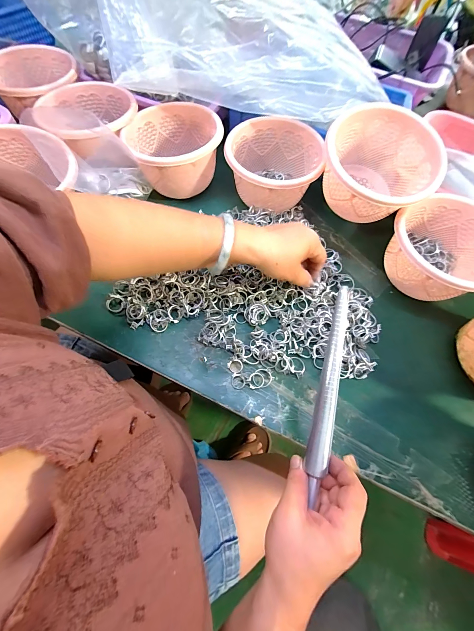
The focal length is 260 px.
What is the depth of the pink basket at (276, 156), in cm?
41.8
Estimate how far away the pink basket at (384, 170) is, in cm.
36.0
